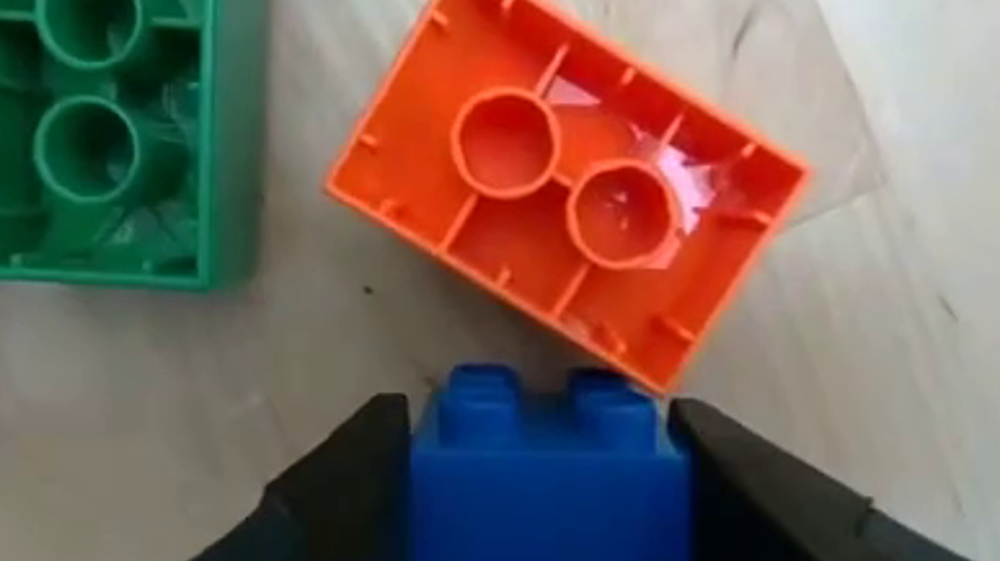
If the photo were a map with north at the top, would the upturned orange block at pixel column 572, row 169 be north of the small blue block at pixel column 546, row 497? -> yes
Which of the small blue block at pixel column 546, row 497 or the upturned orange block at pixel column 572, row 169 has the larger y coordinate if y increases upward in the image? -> the upturned orange block
